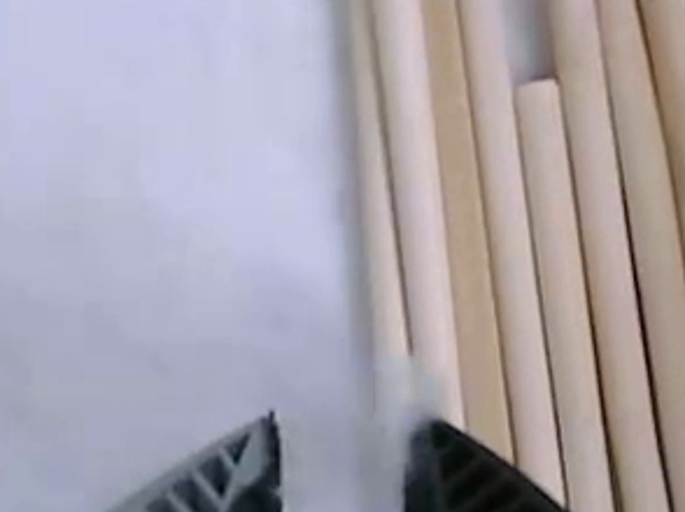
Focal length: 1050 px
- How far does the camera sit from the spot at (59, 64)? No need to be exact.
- 14 centimeters.
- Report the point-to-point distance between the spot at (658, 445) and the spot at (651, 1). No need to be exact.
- 6 centimeters.
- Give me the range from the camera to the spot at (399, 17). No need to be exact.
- 13 centimeters.
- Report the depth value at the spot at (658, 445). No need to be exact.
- 14 centimeters.
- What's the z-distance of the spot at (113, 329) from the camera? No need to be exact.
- 14 centimeters.
